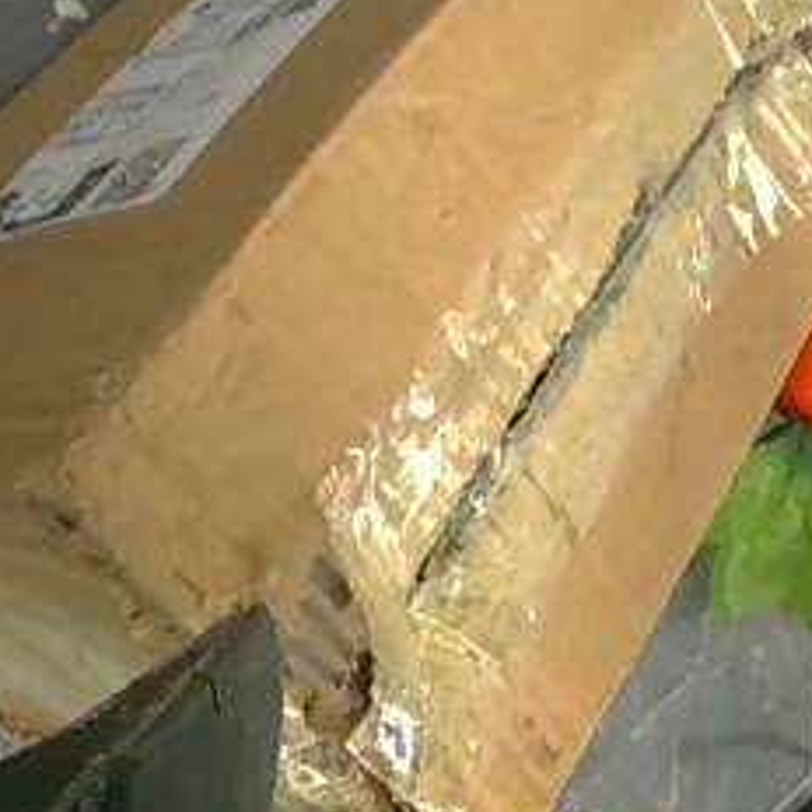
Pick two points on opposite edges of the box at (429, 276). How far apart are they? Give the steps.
Real size ≈ 16.8 cm
Endpoints: (103, 22), (716, 500)
Apparent size = sqrt((716 - 103)^2 + (500 - 22)^2) = 777 px
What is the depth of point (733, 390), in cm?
28.7
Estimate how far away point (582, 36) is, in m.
0.236
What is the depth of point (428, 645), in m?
0.216
